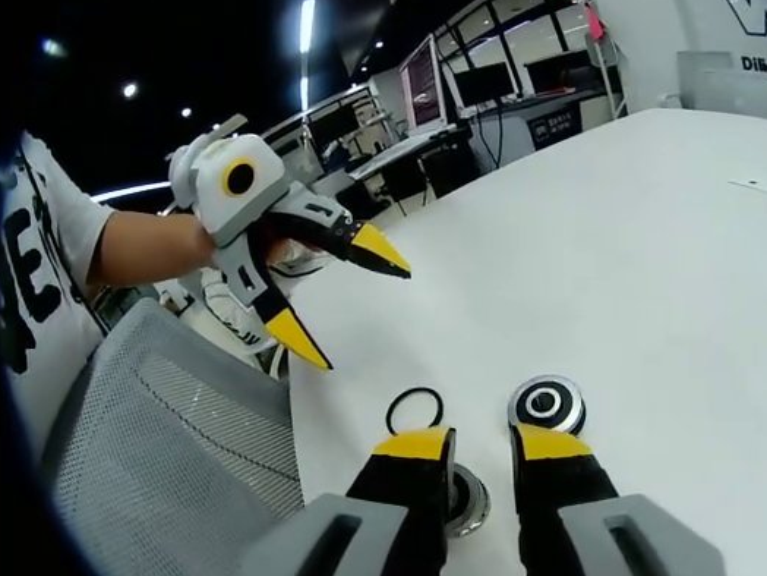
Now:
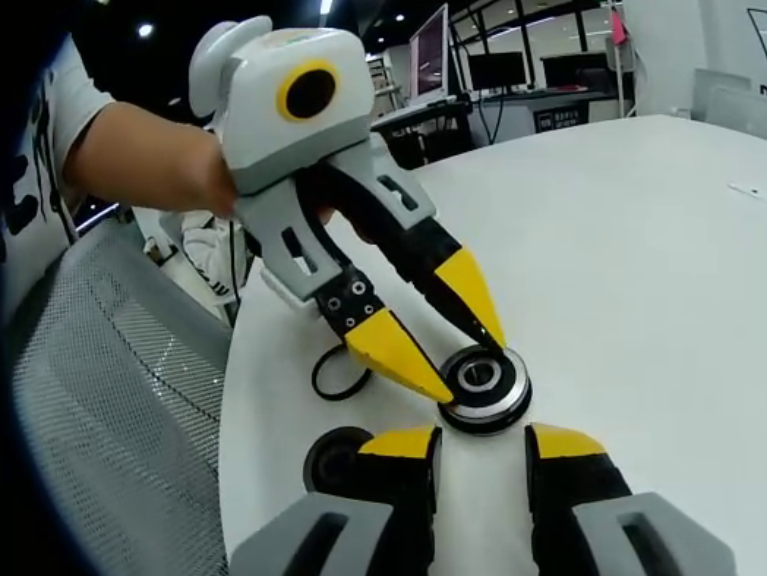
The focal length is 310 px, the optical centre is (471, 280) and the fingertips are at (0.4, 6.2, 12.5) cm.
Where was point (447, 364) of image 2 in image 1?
[514, 395]
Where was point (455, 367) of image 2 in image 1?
[523, 398]
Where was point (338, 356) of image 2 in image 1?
[408, 400]
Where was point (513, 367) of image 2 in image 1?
[568, 392]
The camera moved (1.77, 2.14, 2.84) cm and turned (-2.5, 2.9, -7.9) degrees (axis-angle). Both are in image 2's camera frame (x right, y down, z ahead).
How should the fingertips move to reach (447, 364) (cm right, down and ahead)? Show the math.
Match in image 1: (514, 395)
Lens distortion: small
With the camera's turn undone = (514, 395) rotated by (2.5, -2.9, 7.9) degrees = (483, 383)
Disparity in x = 483 - 447 = 36 px
Pixels from centre = 483 - 471 = 12 px
Depth = (focal length × move right - pixels from centre × move ahead) / disparity = (310 × 1.77 - 12 × 2.84) / 36 = (548.7 - 34.08) / 36 = 514.62 / 36 = 14.3 cm
Right of the camera ≈ -1.2 cm
Down from the camera ≈ 4.0 cm
Offset = (right, down, depth) - fingertips = (-1.2, 4.0, 14.3) - (0.4, 6.2, 12.5) = (-1.6, -2.2, 1.8) cm
Between the fingers? no
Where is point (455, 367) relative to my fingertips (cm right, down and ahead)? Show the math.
Match in image 1: (523, 398)
Lens distortion: small
With the camera's turn undone = (523, 398) rotated by (2.5, -2.9, 7.9) degrees = (491, 387)
Disparity in x = 491 - 455 = 36 px
Pixels from centre = 491 - 471 = 20 px
Depth = (focal length × move right - pixels from centre × move ahead) / disparity = (310 × 1.77 - 20 × 2.84) / 36 = (548.7 - 56.8) / 36 = 491.9 / 36 = 13.7 cm
Right of the camera = (x - centre x) × depth / focal length = (455 - 471) × 13.7 / 310 = -0.7 cm
Down from the camera = (y - centre y) × depth / focal length = (367 - 280) × 13.7 / 310 = 3.8 cm
Offset = (right, down, depth) - fingertips = (-0.7, 3.8, 13.7) - (0.4, 6.2, 12.5) = (-1.1, -2.4, 1.2) cm
Between the fingers? no
